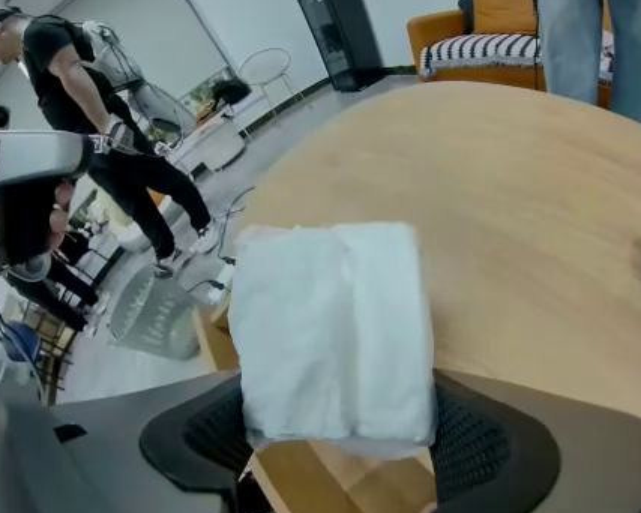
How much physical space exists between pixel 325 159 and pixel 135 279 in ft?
3.229

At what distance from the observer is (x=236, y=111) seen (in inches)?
84.81

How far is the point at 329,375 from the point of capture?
0.071m

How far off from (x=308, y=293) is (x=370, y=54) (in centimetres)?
257.2

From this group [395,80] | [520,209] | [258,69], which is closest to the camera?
[520,209]

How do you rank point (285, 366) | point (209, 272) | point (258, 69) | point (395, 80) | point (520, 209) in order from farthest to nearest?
point (258, 69) > point (395, 80) > point (209, 272) > point (520, 209) > point (285, 366)

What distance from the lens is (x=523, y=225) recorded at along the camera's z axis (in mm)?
139

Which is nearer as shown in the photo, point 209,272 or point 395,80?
point 209,272

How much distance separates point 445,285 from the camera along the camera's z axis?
0.482ft

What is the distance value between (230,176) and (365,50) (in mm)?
1719

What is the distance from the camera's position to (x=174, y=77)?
1800mm

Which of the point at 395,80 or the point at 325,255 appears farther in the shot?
the point at 395,80

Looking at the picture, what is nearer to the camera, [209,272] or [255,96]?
[209,272]

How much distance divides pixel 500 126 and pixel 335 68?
91.28 inches

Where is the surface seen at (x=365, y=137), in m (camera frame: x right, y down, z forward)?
(0.066, -0.183, 0.316)

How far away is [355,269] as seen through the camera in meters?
0.086

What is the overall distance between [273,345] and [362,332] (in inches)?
1.27

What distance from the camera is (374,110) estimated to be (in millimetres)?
366

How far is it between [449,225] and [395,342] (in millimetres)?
141

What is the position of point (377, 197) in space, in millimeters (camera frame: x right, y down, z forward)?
(60, -63, 229)

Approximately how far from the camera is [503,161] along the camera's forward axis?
0.181 metres

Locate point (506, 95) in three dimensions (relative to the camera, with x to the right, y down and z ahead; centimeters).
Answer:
(28.9, -26.0, 24.4)

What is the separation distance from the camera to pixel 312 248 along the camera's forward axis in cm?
9.0
